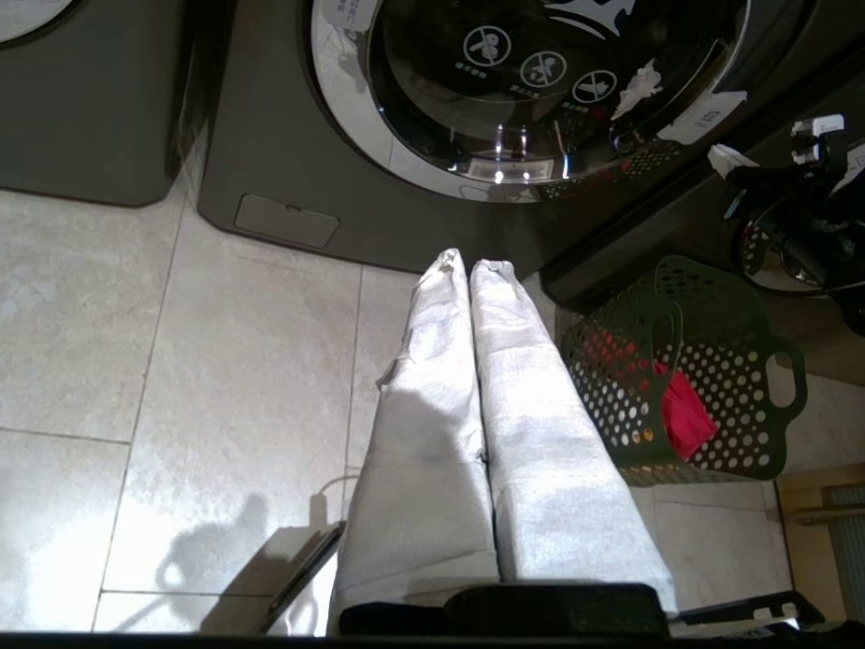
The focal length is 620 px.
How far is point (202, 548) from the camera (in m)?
0.91
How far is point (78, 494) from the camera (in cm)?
87.2
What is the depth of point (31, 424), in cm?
88.0
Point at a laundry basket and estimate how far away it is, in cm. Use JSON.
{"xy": [699, 338], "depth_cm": 123.6}
